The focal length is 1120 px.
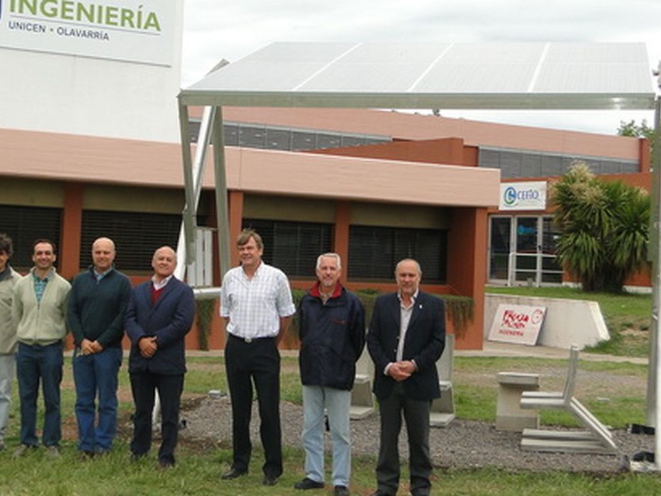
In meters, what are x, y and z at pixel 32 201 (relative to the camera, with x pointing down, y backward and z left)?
(-0.75, -17.92, 4.84)

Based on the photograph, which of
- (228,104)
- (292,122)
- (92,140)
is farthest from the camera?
(292,122)

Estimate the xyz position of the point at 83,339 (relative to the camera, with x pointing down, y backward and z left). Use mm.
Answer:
(692, -8359, 1864)

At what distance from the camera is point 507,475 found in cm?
842

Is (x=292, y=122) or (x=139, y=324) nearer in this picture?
(x=139, y=324)

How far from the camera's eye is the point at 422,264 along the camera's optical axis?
22.4 meters

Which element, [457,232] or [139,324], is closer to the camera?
[139,324]

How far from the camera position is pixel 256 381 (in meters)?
8.06

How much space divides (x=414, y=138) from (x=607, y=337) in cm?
2477

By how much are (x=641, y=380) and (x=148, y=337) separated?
10.0 metres

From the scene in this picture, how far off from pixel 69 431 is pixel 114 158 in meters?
8.70

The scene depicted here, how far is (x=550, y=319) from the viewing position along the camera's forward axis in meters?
23.0

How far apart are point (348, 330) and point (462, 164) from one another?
17.2m

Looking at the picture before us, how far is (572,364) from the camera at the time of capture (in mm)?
9944

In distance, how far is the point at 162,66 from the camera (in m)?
26.9

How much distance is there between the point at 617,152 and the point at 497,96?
4773 cm

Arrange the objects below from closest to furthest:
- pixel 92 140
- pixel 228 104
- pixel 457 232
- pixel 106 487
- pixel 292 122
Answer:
pixel 106 487 → pixel 228 104 → pixel 92 140 → pixel 457 232 → pixel 292 122

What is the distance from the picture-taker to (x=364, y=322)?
767cm

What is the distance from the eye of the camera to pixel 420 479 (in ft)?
25.0

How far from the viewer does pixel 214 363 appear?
16.5 m

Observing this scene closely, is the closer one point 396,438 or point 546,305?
point 396,438

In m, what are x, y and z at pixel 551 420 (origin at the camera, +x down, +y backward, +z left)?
(1.76, -11.49, -2.23)

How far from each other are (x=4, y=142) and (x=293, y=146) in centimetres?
2575
